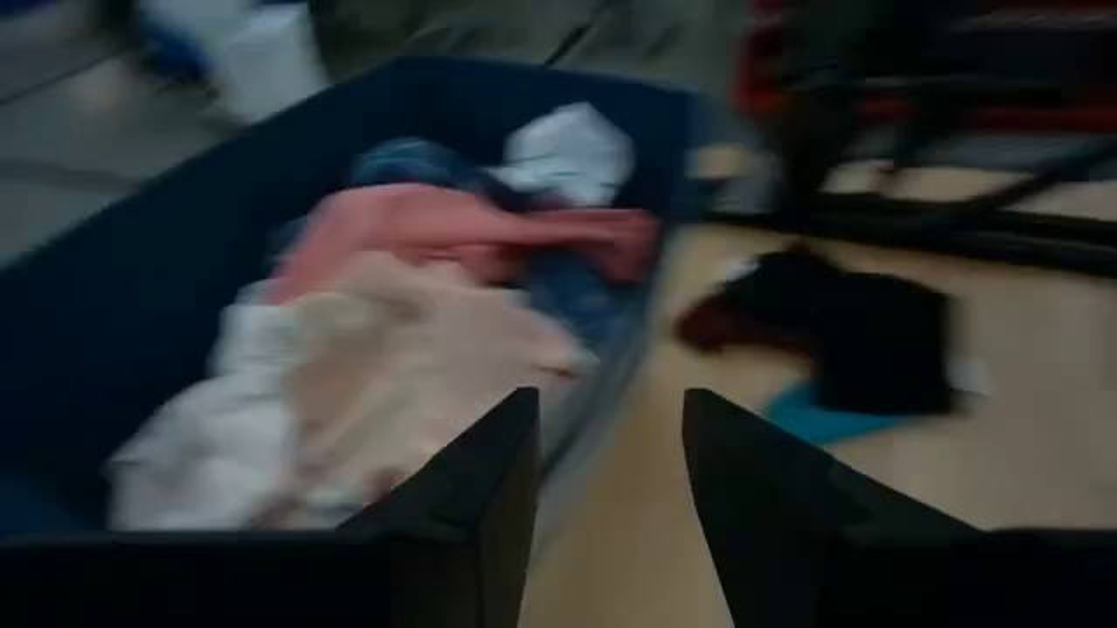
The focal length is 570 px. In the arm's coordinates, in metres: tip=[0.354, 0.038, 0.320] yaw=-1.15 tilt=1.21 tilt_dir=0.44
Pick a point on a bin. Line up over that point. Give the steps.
Bin: pixel (105, 299)
Spot straight below the gripper: below the picture
Error right in the picture ≈ -0.286 m
Error up in the picture ≈ 0.187 m
Picture right, in the arm's axes = (cos(yaw), sin(yaw)) = (cos(-1.15), sin(-1.15)) = (0.408, -0.913)
Picture up, in the arm's axes = (-sin(yaw), cos(yaw)) = (0.913, 0.408)
Move = error right · picture right + error up · picture up = -0.286 · (0.408, -0.913) + 0.187 · (0.913, 0.408) = (0.054, 0.337) m
New position = tip + move = (0.354, 0.038) + (0.054, 0.337) = (0.408, 0.375) m
Distance to move = √(0.054² + 0.337²) = 0.341 m
Lined up before moving (within 0.02 m)? 0.341 ≥ 0.02, so no
